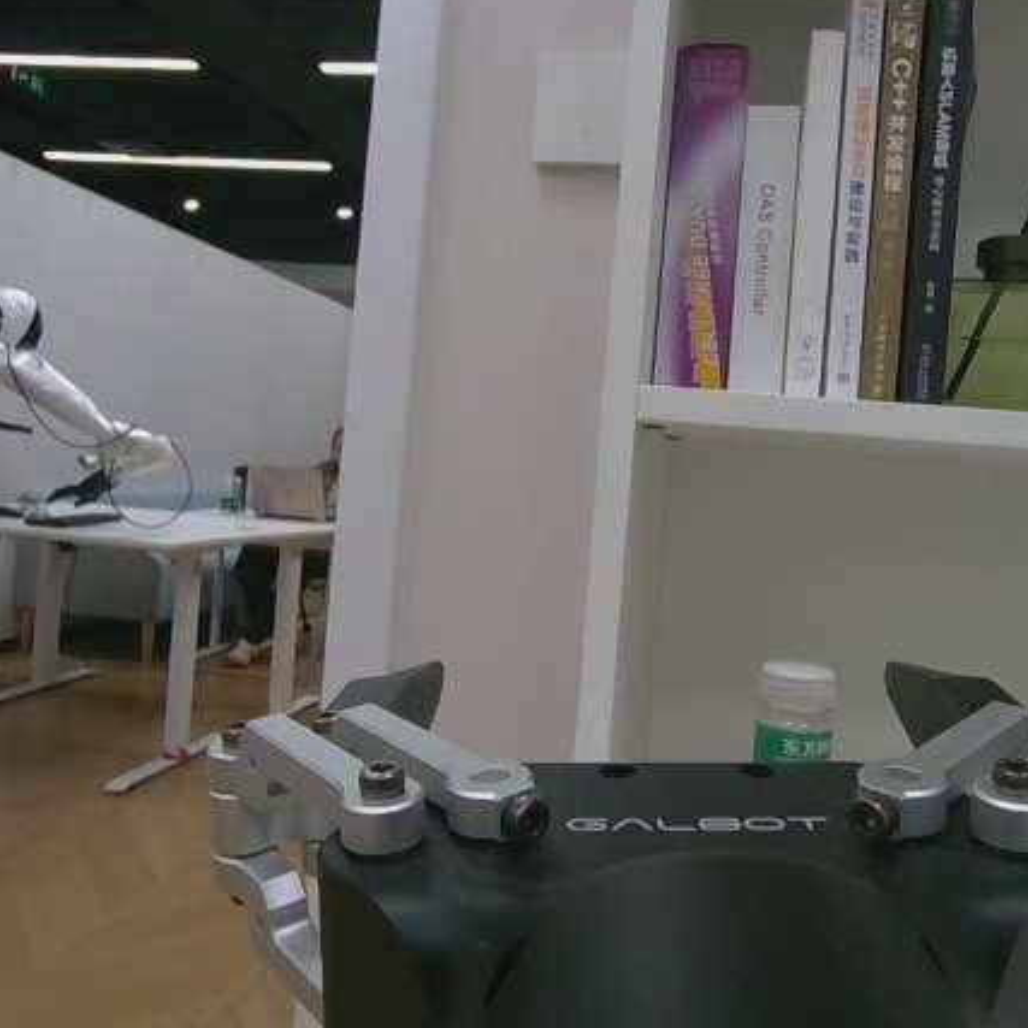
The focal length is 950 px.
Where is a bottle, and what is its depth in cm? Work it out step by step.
Location: (793, 733)
Edges: (763, 711), (832, 715)
Span in the image = sqrt((832 - 763)^2 + (715 - 711)^2) = 69 px
Physical span ≈ 3.6 cm
Depth = focal length * physical span / span in the image = 950 * 3.6 / 69 = 49.6 cm
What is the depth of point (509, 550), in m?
0.74
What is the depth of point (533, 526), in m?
0.74
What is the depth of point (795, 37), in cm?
71.2
